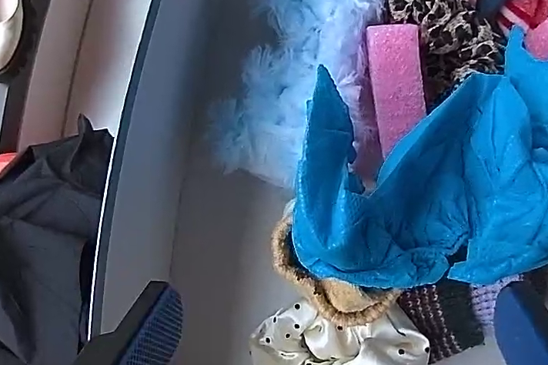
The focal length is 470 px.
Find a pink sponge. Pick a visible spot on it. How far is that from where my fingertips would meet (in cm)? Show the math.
Where the fingertips would meet: at (336, 286), depth: about 13.1 cm
Pink sponge: at (393, 46), depth: about 19.2 cm
Forward = object depth - fingertip depth = 19.2 - 13.1 = 6.1 cm
Right of the fingertips: about 2.4 cm
Down from the fingertips: about -8.3 cm
Straight-line distance = sqrt(forward^2 + right^2 + down^2) = sqrt(6.1^2 + 2.4^2 + (-8.3)^2) = 10.6 cm
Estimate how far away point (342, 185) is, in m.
0.139
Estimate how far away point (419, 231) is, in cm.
17.0
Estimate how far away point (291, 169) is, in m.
0.206
